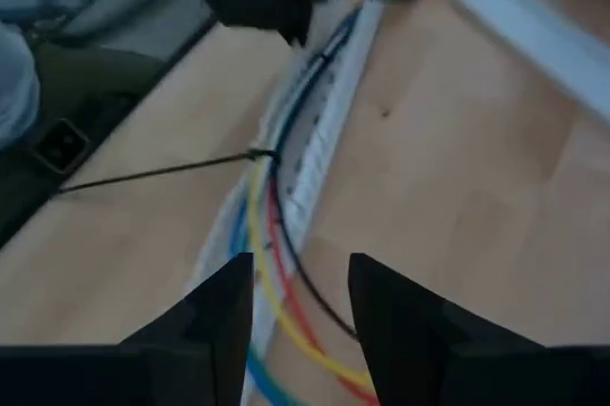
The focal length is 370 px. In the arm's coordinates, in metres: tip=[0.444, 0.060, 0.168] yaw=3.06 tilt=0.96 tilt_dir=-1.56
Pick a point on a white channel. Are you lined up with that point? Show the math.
White channel: at (322, 134)
Going straight down, the gripper lands at: (317, 370)
Error right in the image ≈ 0.019 m
Error up in the image ≈ 0.185 m
Image right, in the arm's axes = (cos(yaw), sin(yaw)) = (cos(3.06), sin(3.06)) = (-0.997, 0.082)
Image up, in the arm's axes = (-sin(yaw), cos(yaw)) = (-0.082, -0.997)
Move = error right × image right + error up × image up = 0.019 × (-0.997, 0.082) + 0.185 × (-0.082, -0.997) = (-0.034, -0.183) m
New position = tip + move = (0.444, 0.060) + (-0.034, -0.183) = (0.410, -0.123) m
Distance to move = √((-0.034)² + (-0.183)²) = 0.186 m
Lined up (within 0.02 m)? 0.186 ≥ 0.02, so no
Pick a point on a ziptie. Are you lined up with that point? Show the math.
Ziptie: at (153, 173)
Going straight down, the gripper lands at: (317, 370)
Error right in the image ≈ -0.146 m
Error up in the image ≈ 0.183 m
Image right, in the arm's axes = (cos(yaw), sin(yaw)) = (cos(3.06), sin(3.06)) = (-0.997, 0.082)
Image up, in the arm's axes = (-sin(yaw), cos(yaw)) = (-0.082, -0.997)
Move = error right × image right + error up × image up = -0.146 × (-0.997, 0.082) + 0.183 × (-0.082, -0.997) = (0.131, -0.194) m
New position = tip + move = (0.444, 0.060) + (0.131, -0.194) = (0.575, -0.134) m
Distance to move = √(0.131² + (-0.194)²) = 0.234 m
Lined up (within 0.02 m)? 0.234 ≥ 0.02, so no
